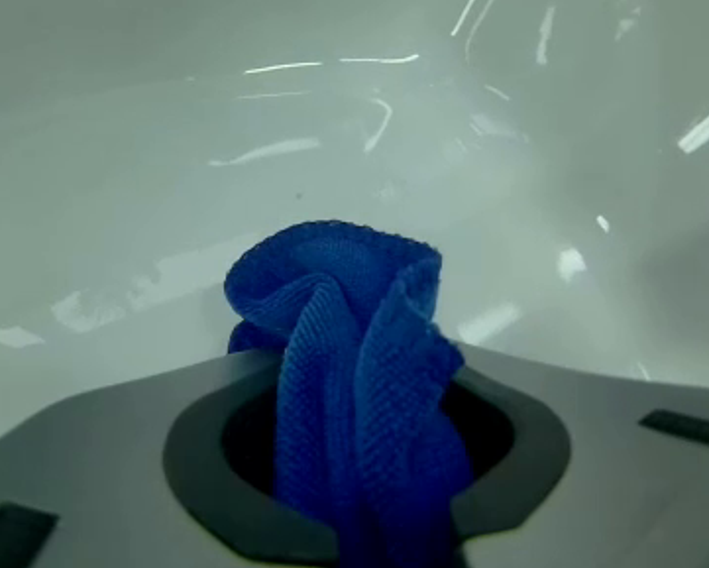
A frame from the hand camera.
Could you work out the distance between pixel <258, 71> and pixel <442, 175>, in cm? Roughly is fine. 14 centimetres or so.
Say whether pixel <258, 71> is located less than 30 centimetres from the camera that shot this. yes
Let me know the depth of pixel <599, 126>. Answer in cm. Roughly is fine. Estimated at 17 centimetres.
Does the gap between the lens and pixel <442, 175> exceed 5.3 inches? yes
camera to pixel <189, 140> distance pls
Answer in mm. Depth: 136 millimetres.
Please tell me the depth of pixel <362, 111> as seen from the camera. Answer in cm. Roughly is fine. Maybe 18 centimetres.
